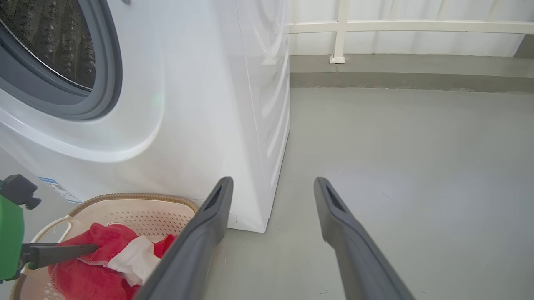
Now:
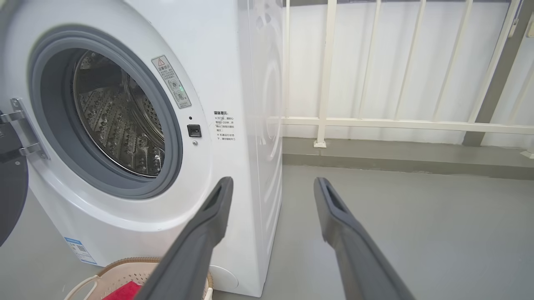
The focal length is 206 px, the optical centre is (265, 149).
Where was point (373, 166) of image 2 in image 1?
[402, 83]
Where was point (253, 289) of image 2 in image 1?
[255, 225]
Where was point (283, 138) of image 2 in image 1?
[291, 54]
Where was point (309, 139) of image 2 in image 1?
[324, 56]
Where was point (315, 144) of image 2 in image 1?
[331, 59]
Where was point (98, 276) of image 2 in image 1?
[71, 216]
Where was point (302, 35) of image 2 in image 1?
out of view
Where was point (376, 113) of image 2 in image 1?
[413, 13]
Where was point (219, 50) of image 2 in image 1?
out of view
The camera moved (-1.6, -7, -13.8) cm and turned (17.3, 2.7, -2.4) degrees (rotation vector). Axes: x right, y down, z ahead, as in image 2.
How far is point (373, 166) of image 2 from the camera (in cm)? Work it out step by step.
Same point in image 1: (402, 83)
Lens distortion: small
With the camera's turn undone = (402, 83) rotated by (-17.3, -2.7, 2.4) degrees = (384, 153)
Disparity in y = 153 - 166 = -13 px
Pixels from centre = 153 - 149 = 4 px
Depth = (focal length * move down - pixels from centre * move ahead) / disparity = (206 * (-7) - 4 * (-13.8)) / (-13) = (-1442 - (-55.2)) / (-13) = -1386.8 / (-13) = 106.7 cm
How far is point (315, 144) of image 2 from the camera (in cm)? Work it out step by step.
Same point in image 1: (331, 59)
Lens distortion: small
With the camera's turn undone = (331, 59) rotated by (-17.3, -2.7, 2.4) degrees = (318, 129)
Disparity in y = 129 - 144 = -15 px
Pixels from centre = 129 - 149 = -20 px
Depth = (focal length * move down - pixels from centre * move ahead) / disparity = (206 * (-7) - (-20) * (-13.8)) / (-15) = (-1442 - 276) / (-15) = -1718 / (-15) = 114.5 cm
